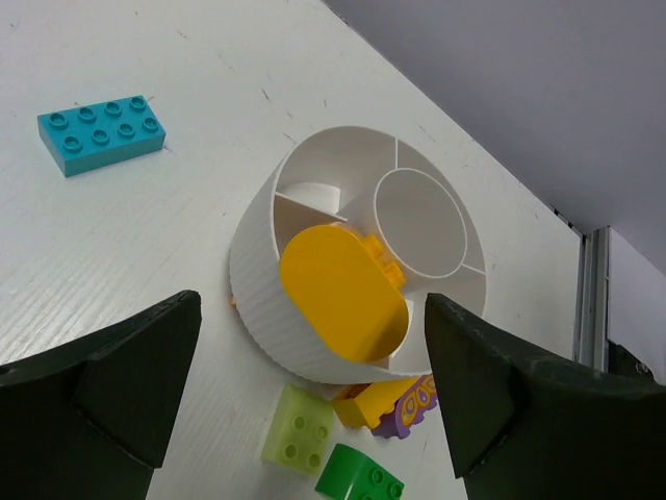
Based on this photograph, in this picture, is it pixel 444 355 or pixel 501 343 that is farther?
pixel 444 355

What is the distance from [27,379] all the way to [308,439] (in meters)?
0.20

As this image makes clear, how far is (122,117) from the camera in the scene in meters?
0.26

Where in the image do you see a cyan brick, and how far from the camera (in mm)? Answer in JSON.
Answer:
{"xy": [102, 133], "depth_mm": 245}

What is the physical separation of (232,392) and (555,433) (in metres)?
0.22

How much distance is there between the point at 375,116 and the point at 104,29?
0.794 feet

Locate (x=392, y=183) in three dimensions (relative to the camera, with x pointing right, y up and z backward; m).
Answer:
(0.037, 0.038, -0.224)

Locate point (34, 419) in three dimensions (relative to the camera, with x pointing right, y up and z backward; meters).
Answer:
(-0.048, -0.027, -0.066)

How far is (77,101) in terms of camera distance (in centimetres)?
26.5

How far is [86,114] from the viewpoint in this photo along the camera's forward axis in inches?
9.65

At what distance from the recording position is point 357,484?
0.25 m

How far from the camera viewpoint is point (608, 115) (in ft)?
1.52

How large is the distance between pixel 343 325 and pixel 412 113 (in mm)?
338

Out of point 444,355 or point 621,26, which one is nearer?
point 444,355

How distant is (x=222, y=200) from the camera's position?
0.29m

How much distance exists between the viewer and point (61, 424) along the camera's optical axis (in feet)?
0.24

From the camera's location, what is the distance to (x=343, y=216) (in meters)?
0.21

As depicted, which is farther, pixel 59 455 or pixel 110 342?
pixel 110 342
